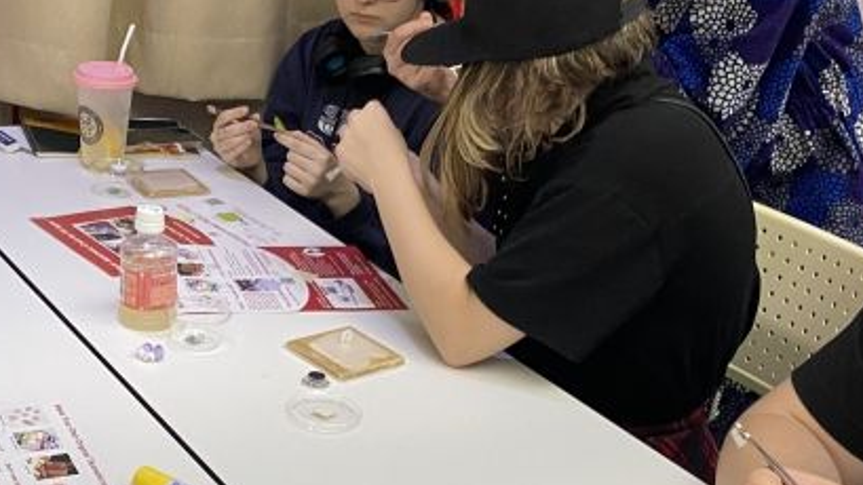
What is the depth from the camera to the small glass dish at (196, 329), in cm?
155.8
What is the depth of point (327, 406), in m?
1.403
